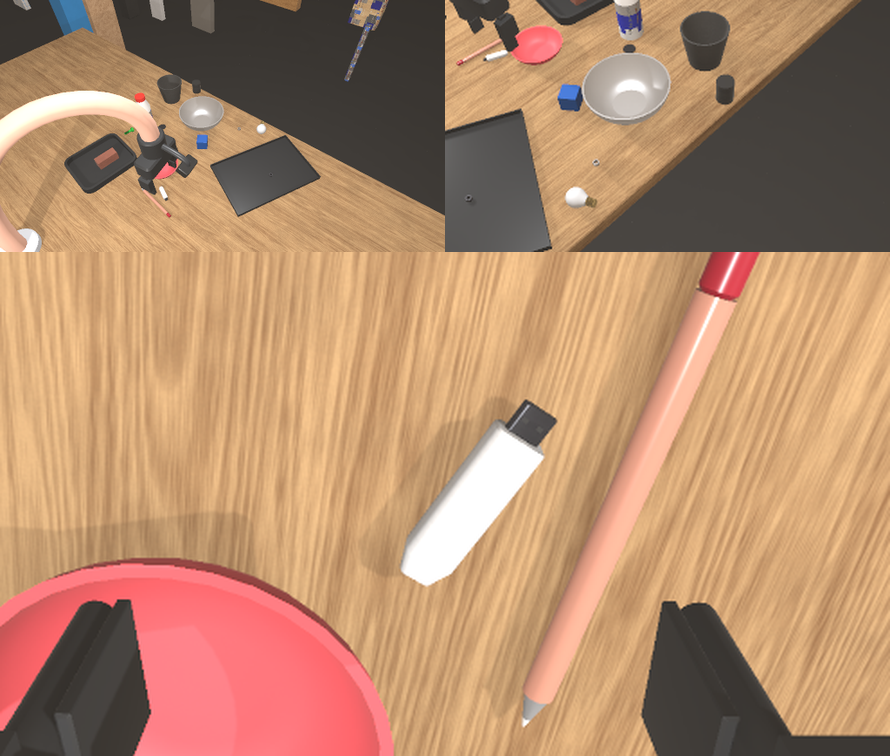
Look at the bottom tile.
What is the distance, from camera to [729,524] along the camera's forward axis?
184 mm

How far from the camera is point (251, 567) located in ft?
0.601

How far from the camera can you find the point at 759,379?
0.169 metres

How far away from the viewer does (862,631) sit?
19.9cm

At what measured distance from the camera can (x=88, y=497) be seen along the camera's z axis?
17.3 cm

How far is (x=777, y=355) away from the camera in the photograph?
16.7 cm

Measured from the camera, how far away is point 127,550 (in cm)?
18.0

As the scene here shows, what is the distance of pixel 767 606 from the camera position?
194 mm
